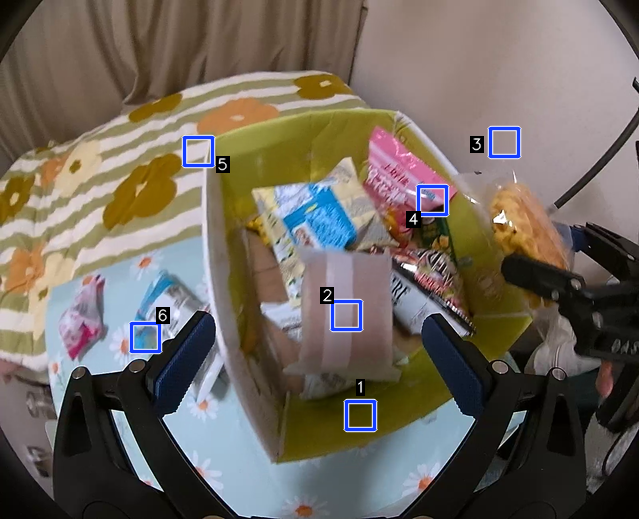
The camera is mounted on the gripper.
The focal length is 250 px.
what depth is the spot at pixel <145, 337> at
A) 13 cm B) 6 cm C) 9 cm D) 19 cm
D

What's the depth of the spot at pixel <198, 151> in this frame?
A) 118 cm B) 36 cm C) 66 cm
C

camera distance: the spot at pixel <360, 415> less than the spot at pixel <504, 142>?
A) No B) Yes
B

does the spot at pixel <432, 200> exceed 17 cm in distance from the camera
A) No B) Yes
B

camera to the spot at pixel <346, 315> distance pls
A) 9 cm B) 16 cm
B

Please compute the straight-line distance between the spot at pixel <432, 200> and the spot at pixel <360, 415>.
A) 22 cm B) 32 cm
A

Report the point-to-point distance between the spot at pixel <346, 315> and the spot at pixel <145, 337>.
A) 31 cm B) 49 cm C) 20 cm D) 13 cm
C

